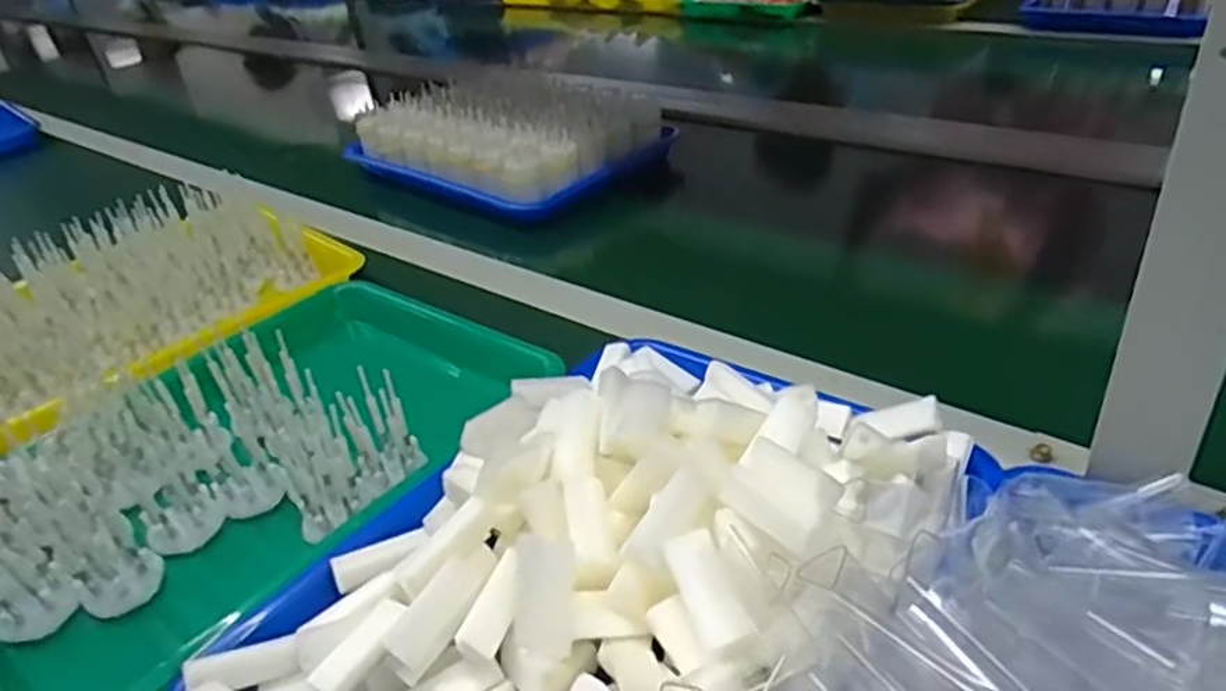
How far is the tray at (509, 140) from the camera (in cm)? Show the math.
Edges: (358, 115), (652, 167)
Physical size ≈ 32.4 cm
Apparent size = √((652 - 358)² + (167 - 115)²) = 299 px
Focal length ≈ 820 px
Depth = focal length × physical size / apparent size = 820 × 32.4 / 299 = 88.9 cm
